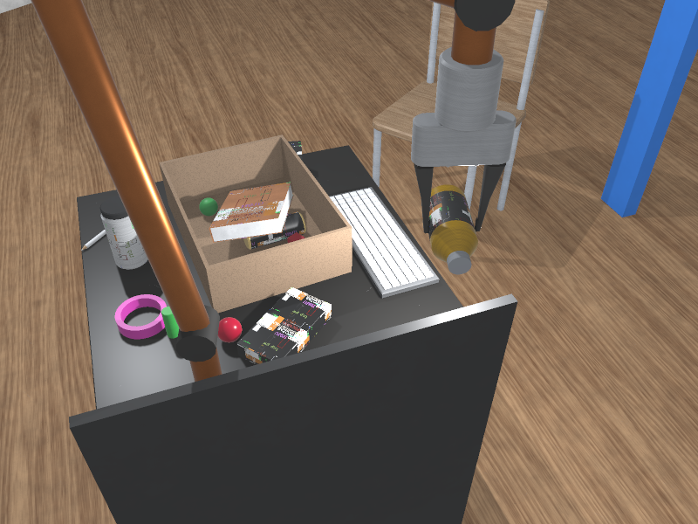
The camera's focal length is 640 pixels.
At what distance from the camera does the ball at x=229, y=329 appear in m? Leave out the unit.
1.18

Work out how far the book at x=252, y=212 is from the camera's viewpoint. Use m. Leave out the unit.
1.36

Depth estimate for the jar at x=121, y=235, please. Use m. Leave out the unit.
1.29

